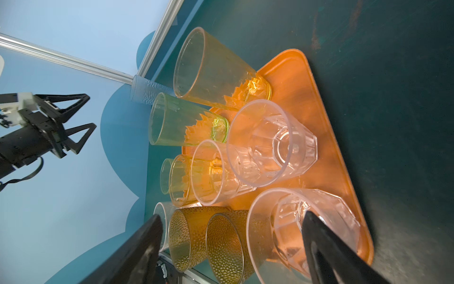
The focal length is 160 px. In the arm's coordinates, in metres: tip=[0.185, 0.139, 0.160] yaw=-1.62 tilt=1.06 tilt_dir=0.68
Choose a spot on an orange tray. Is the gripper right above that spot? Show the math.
Orange tray: pixel (307, 93)
Going straight down, the gripper lands at: (324, 196)
Gap right in the picture ≈ -0.003 m
Gap up in the picture ≈ 0.126 m
Picture right, in the arm's axes = (cos(yaw), sin(yaw)) = (cos(-1.62), sin(-1.62)) = (-0.049, -0.999)
Picture up, in the arm's axes = (-sin(yaw), cos(yaw)) = (0.999, -0.049)
Move = gap right * picture right + gap up * picture up = -0.003 * (-0.049, -0.999) + 0.126 * (0.999, -0.049) = (0.126, -0.003) m
New position = tip + move = (0.185, 0.139) + (0.126, -0.003) = (0.311, 0.136) m
Distance to move = sqrt(0.126^2 + (-0.003)^2) = 0.126 m
Lined up (within 0.02 m)? 0.126 >= 0.02, so no
